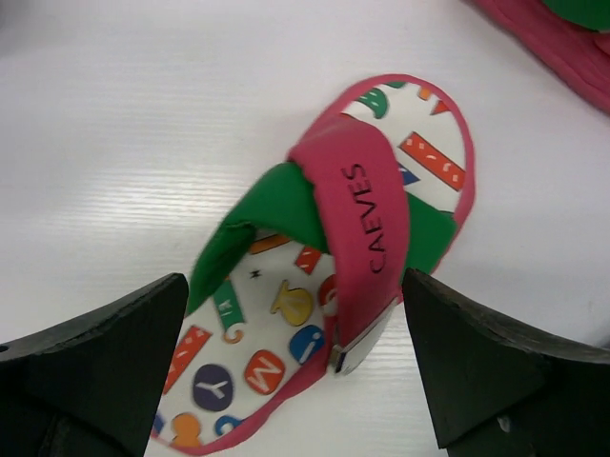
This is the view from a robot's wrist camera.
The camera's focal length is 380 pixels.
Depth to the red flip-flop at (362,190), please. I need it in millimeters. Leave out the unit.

159

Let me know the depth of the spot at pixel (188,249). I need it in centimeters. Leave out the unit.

23.9

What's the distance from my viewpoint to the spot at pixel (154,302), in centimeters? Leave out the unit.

11.8

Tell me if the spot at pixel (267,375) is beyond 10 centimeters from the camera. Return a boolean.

true

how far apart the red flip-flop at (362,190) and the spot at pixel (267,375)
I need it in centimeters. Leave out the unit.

11.5

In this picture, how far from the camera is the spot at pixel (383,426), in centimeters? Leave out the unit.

24.1

